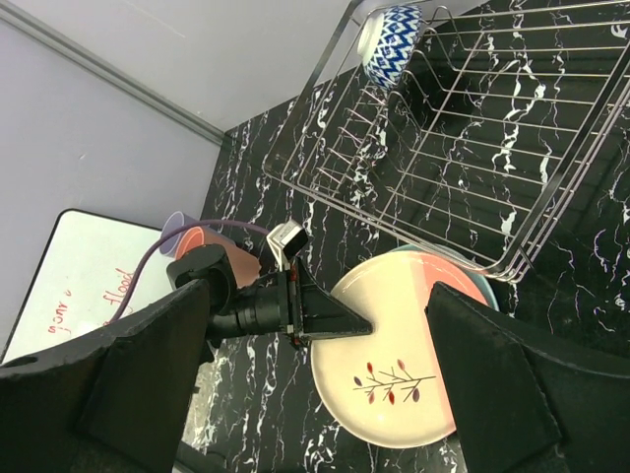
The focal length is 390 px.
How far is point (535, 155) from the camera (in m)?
0.417
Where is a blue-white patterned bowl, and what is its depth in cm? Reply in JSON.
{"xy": [390, 33], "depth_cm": 49.2}
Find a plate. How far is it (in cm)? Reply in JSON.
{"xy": [379, 383], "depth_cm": 43.6}
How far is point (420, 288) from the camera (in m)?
0.443
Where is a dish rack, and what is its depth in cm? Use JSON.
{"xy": [469, 158], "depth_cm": 47.5}
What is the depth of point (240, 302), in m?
0.463
